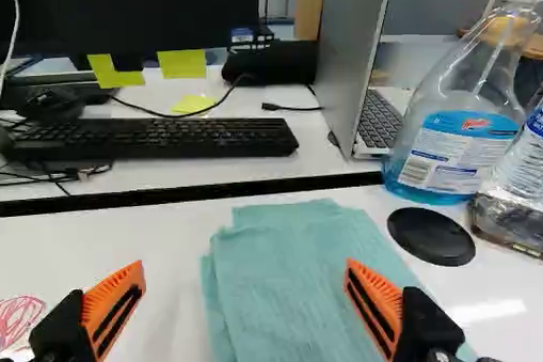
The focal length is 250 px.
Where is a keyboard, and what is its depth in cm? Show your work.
Location: (80, 139)
Edge pixels: (14, 141), (293, 135)
Size in pixels = sqrt((293 - 14)^2 + (141 - 135)^2) = 279 px
True size: about 43.2 cm
Distance = focal length * true size / size in pixels = 250 * 43.2 / 279 = 38.7 cm
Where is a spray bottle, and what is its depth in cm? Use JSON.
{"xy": [464, 115], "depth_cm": 25.8}
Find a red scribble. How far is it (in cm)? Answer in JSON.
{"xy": [10, 318], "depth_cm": 22.5}
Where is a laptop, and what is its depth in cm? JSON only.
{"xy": [346, 48], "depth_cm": 37.5}
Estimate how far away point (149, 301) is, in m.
0.24
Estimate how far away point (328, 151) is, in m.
0.42
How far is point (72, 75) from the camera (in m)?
0.68
